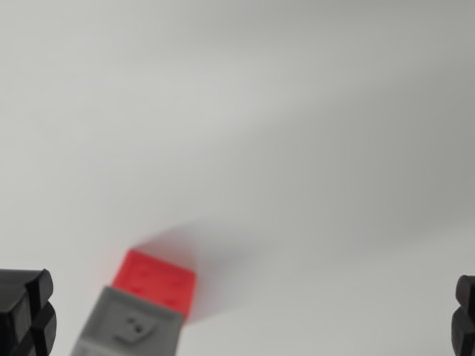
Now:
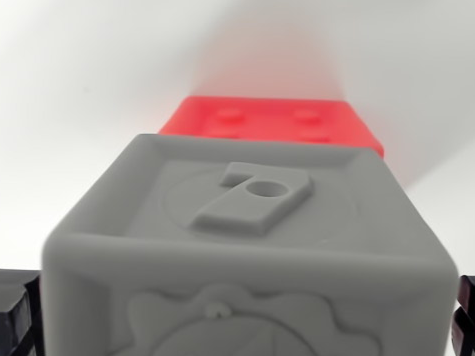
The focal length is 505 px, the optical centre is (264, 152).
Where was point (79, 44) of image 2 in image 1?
[90, 215]
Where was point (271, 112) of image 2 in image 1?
[160, 273]
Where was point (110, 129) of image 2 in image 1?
[89, 251]
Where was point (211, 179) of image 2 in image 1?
[123, 319]
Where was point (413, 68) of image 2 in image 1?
[226, 270]
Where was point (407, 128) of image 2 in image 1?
[216, 292]
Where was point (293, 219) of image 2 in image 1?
[141, 343]
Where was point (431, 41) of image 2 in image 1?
[236, 263]
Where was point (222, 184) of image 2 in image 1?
[126, 323]
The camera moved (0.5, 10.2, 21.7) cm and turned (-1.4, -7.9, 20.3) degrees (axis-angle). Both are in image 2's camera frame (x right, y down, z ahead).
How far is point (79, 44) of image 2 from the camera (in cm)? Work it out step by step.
Same point in image 1: (90, 215)
Lens distortion: small
With the camera's turn undone = (90, 215) rotated by (1.4, 7.9, -20.3) degrees = (193, 243)
Shift in y = 243 - 44 = 199 px
Pixels from centre = 243 - 152 = 91 px
Depth = (focal length × move down - pixels from centre × move ahead) / shift = (505 × 10.2 - 91 × 21.7) / 199 = (5151 - 1974.7) / 199 = 3176.3 / 199 = 16.0 cm
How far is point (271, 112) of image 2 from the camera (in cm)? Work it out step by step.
Same point in image 1: (160, 273)
Lens distortion: small
With the camera's turn undone = (160, 273) rotated by (1.4, 7.9, -20.3) degrees = (275, 275)
Shift in y = 275 - 112 = 163 px
Pixels from centre = 275 - 152 = 123 px
Depth = (focal length × move down - pixels from centre × move ahead) / shift = (505 × 10.2 - 123 × 21.7) / 163 = (5151 - 2669.1) / 163 = 2481.9 / 163 = 15.2 cm
